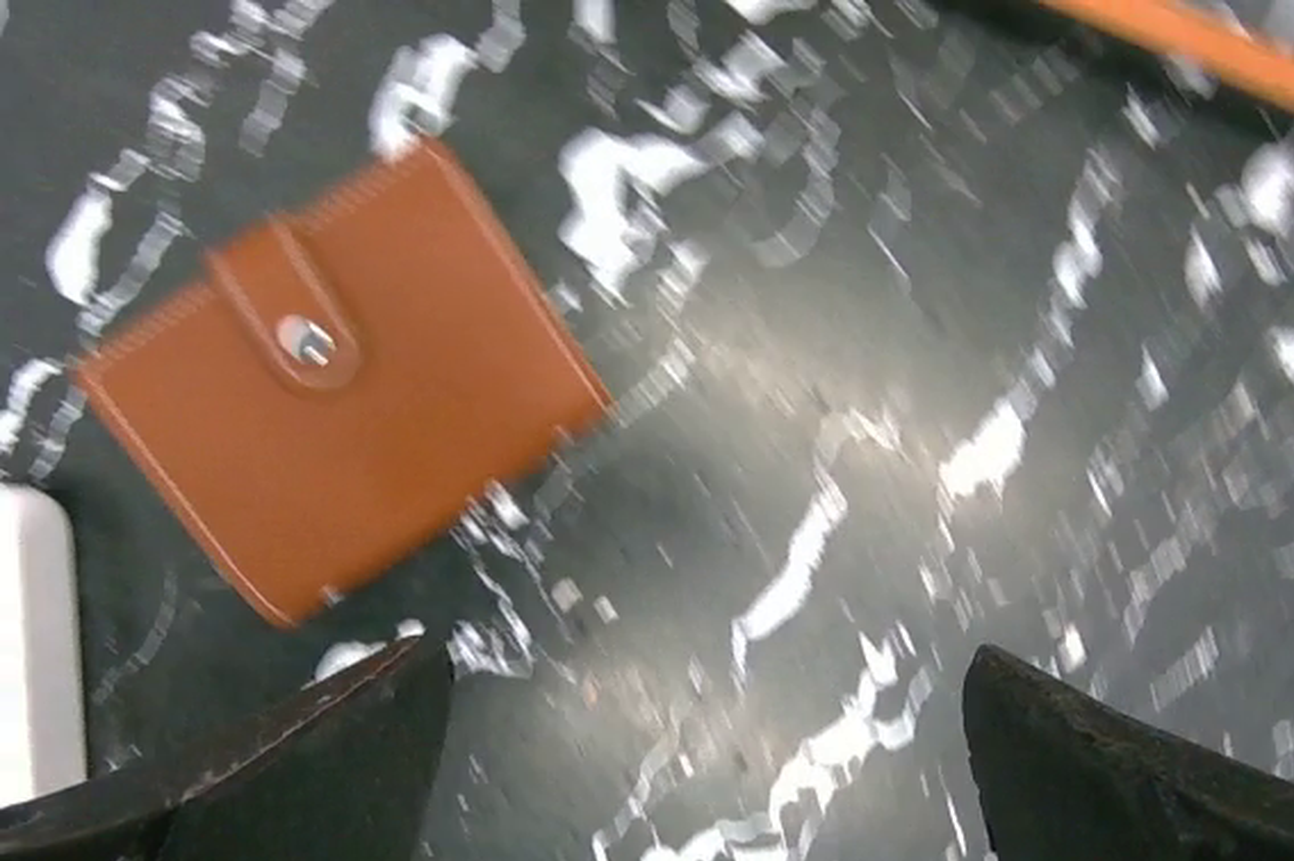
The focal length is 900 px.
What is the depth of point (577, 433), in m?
0.240
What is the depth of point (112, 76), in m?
0.210
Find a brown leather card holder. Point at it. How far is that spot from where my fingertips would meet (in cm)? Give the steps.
Where the fingertips would meet: pixel (701, 666), depth: about 14.9 cm
Brown leather card holder: pixel (367, 363), depth: about 21.4 cm
Forward = object depth - fingertip depth = 21.4 - 14.9 = 6.5 cm
Right of the fingertips: about -8.1 cm
Down from the fingertips: about -6.5 cm
Distance = sqrt(forward^2 + right^2 + down^2) = sqrt(6.5^2 + (-8.1)^2 + (-6.5)^2) = 12.3 cm
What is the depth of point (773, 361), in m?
0.244
